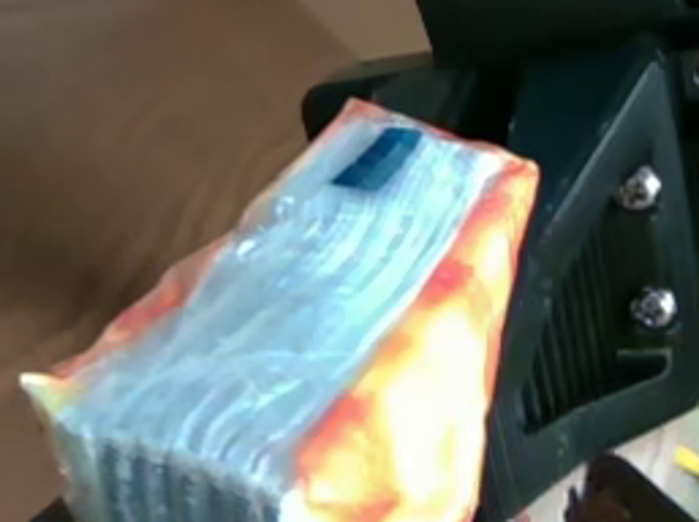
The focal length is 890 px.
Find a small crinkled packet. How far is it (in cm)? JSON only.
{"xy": [265, 414], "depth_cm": 6.2}
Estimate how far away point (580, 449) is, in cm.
12.9
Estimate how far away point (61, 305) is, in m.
0.57
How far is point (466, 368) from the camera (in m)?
0.07
